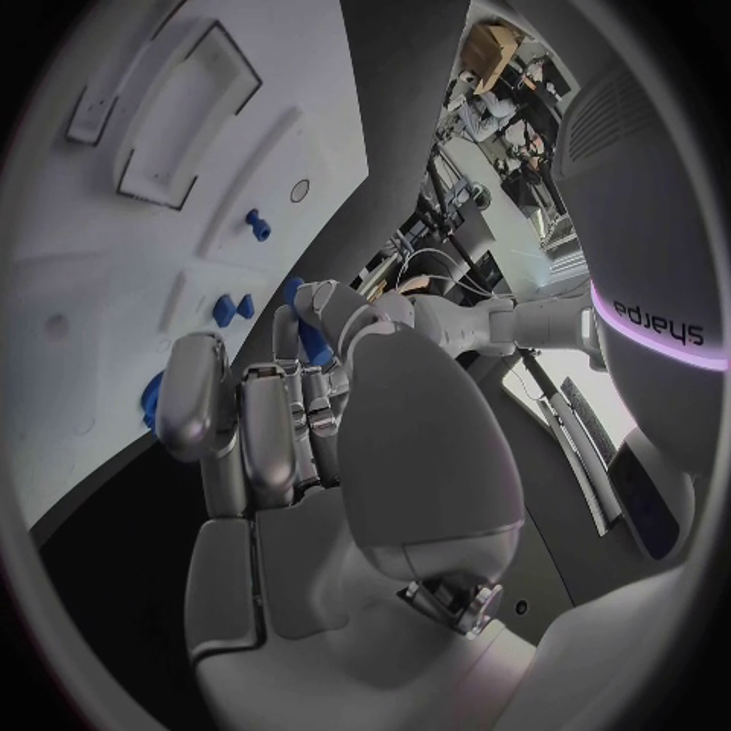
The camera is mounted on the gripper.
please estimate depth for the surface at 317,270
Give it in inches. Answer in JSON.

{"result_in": 14.4}

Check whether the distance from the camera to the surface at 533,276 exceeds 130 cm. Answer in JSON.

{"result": true}

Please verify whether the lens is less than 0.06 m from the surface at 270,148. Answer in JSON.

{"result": false}

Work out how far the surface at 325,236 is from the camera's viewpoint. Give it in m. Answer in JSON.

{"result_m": 0.289}

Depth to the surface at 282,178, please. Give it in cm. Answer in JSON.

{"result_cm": 13.0}

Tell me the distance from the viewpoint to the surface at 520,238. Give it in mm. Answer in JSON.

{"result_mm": 2229}

